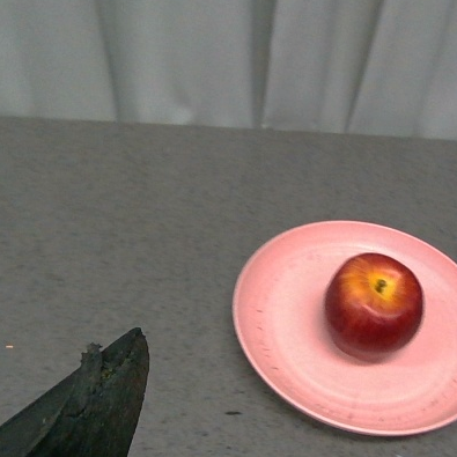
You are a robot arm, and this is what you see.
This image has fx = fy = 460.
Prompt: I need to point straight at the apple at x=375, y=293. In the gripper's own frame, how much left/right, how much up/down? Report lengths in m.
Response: 0.052 m right and 0.125 m down

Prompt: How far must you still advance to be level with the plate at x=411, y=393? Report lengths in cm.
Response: 18.6 cm

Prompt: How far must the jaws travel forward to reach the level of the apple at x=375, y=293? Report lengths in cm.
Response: 20.8 cm

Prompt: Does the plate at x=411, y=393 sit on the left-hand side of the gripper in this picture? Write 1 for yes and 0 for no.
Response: 0

